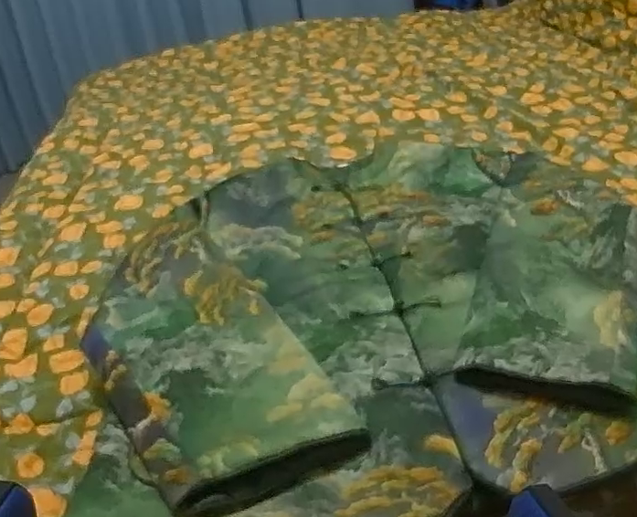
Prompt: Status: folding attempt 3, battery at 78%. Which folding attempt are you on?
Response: Attempt 3

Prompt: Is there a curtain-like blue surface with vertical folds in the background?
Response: Yes, at the upper left

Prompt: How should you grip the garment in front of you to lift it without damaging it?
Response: Gently pinch the fabric, avoiding the fastenings

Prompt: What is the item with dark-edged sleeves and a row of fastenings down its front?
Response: A jacket

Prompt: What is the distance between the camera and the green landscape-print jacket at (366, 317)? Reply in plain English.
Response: Maybe 51.5 centimeters.

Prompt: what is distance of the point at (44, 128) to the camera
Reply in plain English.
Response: 258.2 centimeters or so.

